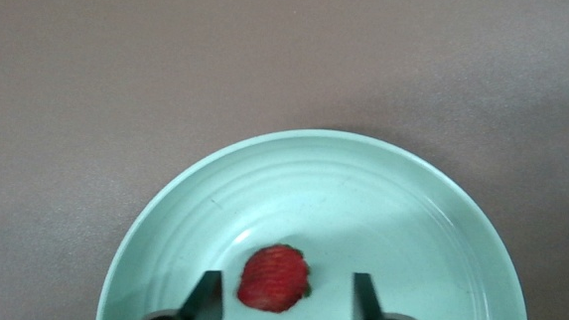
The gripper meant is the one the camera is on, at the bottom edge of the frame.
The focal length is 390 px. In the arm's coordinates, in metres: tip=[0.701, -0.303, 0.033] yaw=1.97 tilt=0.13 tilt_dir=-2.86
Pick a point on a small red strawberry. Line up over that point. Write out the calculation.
Small red strawberry: at (275, 277)
Where the gripper would land: (286, 304)
Offset right in the picture ≈ -0.005 m
Offset up in the picture ≈ 0.011 m
Picture right, in the arm's axes = (cos(yaw), sin(yaw)) = (cos(1.97), sin(1.97)) = (-0.389, 0.921)
Picture up, in the arm's axes = (-sin(yaw), cos(yaw)) = (-0.921, -0.389)
Move = offset right · picture right + offset up · picture up = -0.005 · (-0.389, 0.921) + 0.011 · (-0.921, -0.389) = (-0.008, -0.009) m
Goal = tip + move = (0.701, -0.303) + (-0.008, -0.009) = (0.693, -0.312) m
Length of the move = √((-0.008)² + (-0.009)²) = 0.012 m
Lined up before moving (within 0.02 m)? 0.012 < 0.02, so yes
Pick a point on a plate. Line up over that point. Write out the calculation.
Plate: at (426, 227)
Where the gripper would land: (286, 304)
Offset right in the picture ≈ 0.069 m
Offset up in the picture ≈ 0.029 m
Picture right, in the arm's axes = (cos(yaw), sin(yaw)) = (cos(1.97), sin(1.97)) = (-0.389, 0.921)
Picture up, in the arm's axes = (-sin(yaw), cos(yaw)) = (-0.921, -0.389)
Move = offset right · picture right + offset up · picture up = 0.069 · (-0.389, 0.921) + 0.029 · (-0.921, -0.389) = (-0.054, 0.052) m
Goal = tip + move = (0.701, -0.303) + (-0.054, 0.052) = (0.647, -0.251) m
Length of the move = √((-0.054)² + 0.052²) = 0.075 m
Lined up before moving (within 0.02 m)? 0.075 ≥ 0.02, so no
